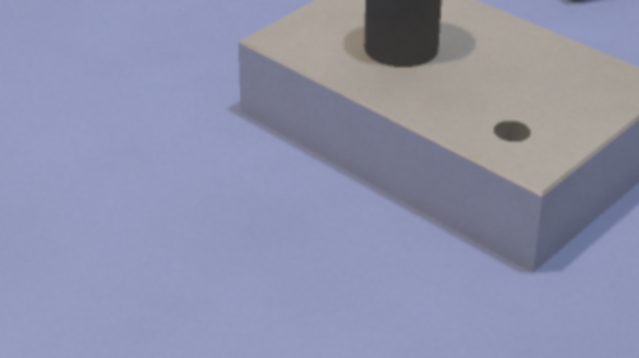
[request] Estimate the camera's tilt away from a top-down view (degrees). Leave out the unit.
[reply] 52
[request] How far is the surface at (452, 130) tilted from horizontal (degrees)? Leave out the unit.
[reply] 0
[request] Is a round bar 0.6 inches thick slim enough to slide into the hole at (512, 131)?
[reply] No
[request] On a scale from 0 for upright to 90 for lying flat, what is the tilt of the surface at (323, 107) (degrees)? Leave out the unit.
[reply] 0
